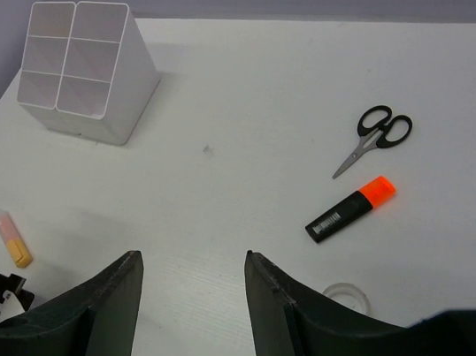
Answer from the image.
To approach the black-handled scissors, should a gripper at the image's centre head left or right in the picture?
right
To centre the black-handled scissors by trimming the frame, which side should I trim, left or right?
left
